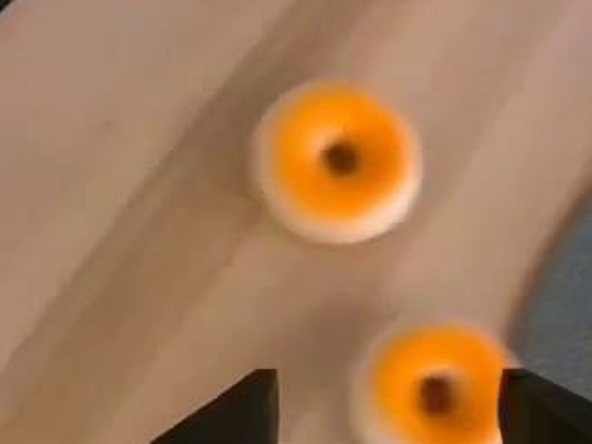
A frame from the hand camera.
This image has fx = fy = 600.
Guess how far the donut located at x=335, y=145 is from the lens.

16.8cm

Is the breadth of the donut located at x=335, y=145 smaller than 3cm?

no

